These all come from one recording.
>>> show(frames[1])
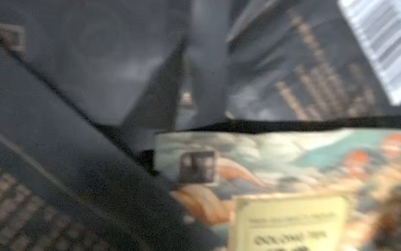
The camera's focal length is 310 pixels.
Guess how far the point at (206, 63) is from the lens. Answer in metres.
0.073 m
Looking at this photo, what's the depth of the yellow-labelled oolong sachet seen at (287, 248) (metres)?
0.089 m
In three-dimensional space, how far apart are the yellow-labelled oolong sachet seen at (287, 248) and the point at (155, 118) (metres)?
0.052 m
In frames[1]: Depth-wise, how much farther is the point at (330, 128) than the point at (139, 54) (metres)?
0.024 m
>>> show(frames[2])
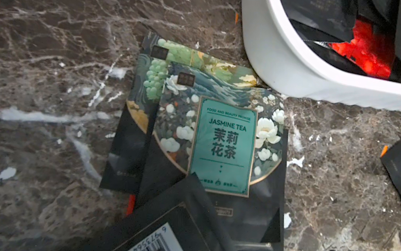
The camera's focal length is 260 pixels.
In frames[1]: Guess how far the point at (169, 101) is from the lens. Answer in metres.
0.071 m
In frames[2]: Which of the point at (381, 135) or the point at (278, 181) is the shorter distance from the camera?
the point at (278, 181)
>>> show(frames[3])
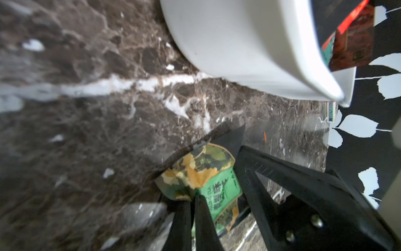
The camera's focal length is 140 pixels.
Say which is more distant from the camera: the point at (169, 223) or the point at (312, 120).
the point at (312, 120)
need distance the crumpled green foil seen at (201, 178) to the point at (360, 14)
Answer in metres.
0.204 m
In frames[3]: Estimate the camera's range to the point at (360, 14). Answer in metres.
0.133 m
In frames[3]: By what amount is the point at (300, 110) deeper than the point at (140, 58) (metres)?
0.188 m
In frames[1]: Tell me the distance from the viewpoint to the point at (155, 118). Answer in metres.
0.071 m
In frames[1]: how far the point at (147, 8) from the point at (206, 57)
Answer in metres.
0.017 m
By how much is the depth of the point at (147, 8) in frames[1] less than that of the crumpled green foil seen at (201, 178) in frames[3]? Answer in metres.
0.024 m
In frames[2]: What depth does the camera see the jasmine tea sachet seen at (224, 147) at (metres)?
0.153 m
